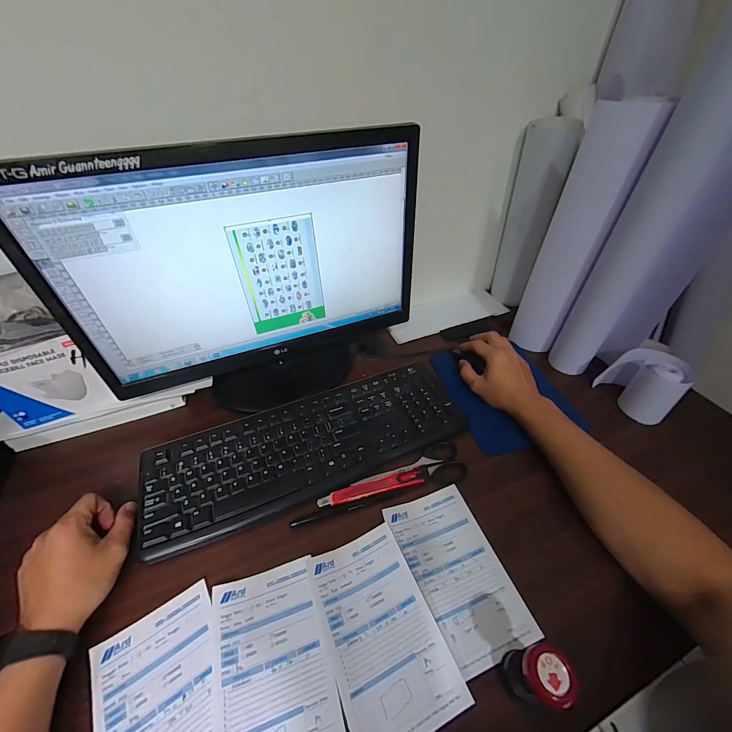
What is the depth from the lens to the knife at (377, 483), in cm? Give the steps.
Edge pixels: (317, 502), (433, 470)
Real size across the view ≈ 15.2 cm
Size in the image = √((433 - 317)² + (502 - 470)²) = 120 px
Focal length ≈ 330 px
Depth = focal length × real size / size in the image = 330 × 15.2 / 120 = 41.8 cm
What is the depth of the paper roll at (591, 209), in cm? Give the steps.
Edge pixels: (640, 97), (517, 344)
Real size across the view ≈ 41.5 cm
Size in the image = √((640 - 517)² + (344 - 97)²) = 276 px
Depth = focal length × real size / size in the image = 330 × 41.5 / 276 = 49.6 cm
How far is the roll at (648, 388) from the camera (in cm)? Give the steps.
Edge pixels: (618, 358), (675, 405)
Real size across the view ≈ 11.2 cm
Size in the image = √((675 - 618)² + (405 - 358)²) = 74 px
Depth = focal length × real size / size in the image = 330 × 11.2 / 74 = 49.9 cm
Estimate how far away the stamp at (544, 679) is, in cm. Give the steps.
Edge pixels: (503, 675), (575, 675)
Real size across the view ≈ 5.9 cm
Size in the image = 575 - 503 = 72 px
Depth = focal length × real size / size in the image = 330 × 5.9 / 72 = 27.0 cm
